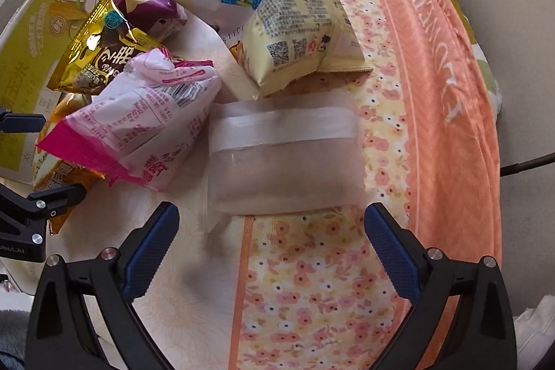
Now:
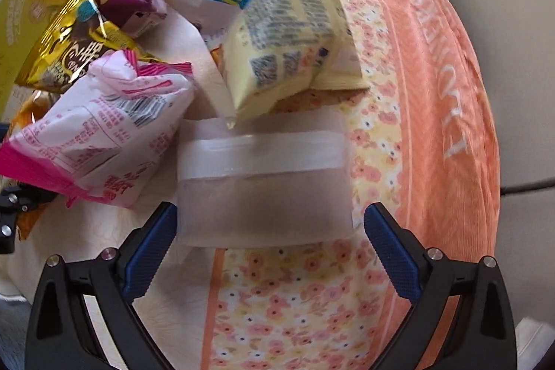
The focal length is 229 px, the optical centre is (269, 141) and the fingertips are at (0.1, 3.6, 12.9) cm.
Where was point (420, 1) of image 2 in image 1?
out of view
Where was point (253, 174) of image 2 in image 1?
[275, 143]
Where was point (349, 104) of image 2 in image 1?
[355, 85]
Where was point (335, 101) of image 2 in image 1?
[342, 83]
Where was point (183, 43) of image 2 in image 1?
[204, 44]
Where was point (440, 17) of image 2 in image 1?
[432, 1]
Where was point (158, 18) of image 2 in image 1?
[179, 24]
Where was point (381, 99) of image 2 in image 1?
[384, 79]
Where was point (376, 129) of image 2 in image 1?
[381, 105]
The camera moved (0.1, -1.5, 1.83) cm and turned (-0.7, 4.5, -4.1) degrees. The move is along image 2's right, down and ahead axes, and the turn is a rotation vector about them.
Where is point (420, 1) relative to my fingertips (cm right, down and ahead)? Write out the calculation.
Same point in image 1: out of view, so can't triangulate
Depth: about 16.6 cm
Right of the camera: about 15.8 cm
Down from the camera: about -14.7 cm
From the fingertips = (right, down, depth) - fingertips = (15.8, -14.7, 16.6) - (0.1, 3.6, 12.9) = (15.7, -18.3, 3.7) cm
Between the fingers? no
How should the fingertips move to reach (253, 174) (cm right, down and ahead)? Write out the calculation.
Same point in image 1: (275, 143)
Lens distortion: small
Corrected for the turn = (275, 143) rotated by (0.7, -4.5, 4.1) degrees = (257, 140)
Parallax in y = 140 - 174 = -34 px
Pixels from centre = 140 - 141 = -1 px
Depth = (focal length * move down - pixels from centre * move ahead) / parallax = (229 * (-1.5) - (-1) * 1.83) / (-34) = (-343.5 - (-1.83)) / (-34) = -341.67 / (-34) = 10.0 cm
Right of the camera = (x - centre x) * depth / focal length = (253 - 269) * 10.0 / 229 = -0.7 cm
Down from the camera = (y - centre y) * depth / focal length = (174 - 141) * 10.0 / 229 = 1.4 cm
From the fingertips = (right, down, depth) - fingertips = (-0.7, 1.4, 10.0) - (0.1, 3.6, 12.9) = (-0.8, -2.2, -2.9) cm
Between the fingers? no
